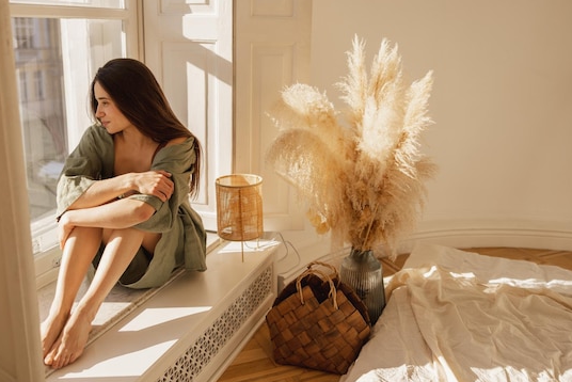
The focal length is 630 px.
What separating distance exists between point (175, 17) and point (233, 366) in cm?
151

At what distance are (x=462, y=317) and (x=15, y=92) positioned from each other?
2004mm

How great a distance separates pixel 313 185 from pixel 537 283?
136cm

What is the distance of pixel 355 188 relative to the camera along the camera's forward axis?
253cm

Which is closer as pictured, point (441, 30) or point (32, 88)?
point (32, 88)

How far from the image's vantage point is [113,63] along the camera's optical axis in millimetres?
2256

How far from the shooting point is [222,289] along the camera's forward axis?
8.00ft

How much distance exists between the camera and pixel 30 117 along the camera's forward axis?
2.36 meters

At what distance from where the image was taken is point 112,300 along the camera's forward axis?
230 cm

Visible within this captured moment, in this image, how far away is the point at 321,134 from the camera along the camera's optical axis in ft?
8.33

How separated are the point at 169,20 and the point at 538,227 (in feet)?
7.90

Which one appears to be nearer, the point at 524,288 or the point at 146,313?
the point at 146,313

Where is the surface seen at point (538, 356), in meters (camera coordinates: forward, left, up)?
(2.41, -0.96, -0.63)

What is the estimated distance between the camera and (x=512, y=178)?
3.73 meters

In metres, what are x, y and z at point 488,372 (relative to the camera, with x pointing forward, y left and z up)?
(2.28, -0.73, -0.65)

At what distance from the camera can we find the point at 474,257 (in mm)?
3429

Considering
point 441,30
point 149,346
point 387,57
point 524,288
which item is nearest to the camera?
point 149,346

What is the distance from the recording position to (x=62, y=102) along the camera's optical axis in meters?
2.53

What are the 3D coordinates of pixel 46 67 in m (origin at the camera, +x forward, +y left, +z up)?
(2.41, 0.92, 0.47)

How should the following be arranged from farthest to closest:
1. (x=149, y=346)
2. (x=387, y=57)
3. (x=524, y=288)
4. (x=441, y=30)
(x=441, y=30) > (x=524, y=288) > (x=387, y=57) > (x=149, y=346)

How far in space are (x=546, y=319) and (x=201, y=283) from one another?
1.46 metres

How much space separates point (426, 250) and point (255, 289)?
3.88 feet

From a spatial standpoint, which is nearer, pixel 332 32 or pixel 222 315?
pixel 222 315
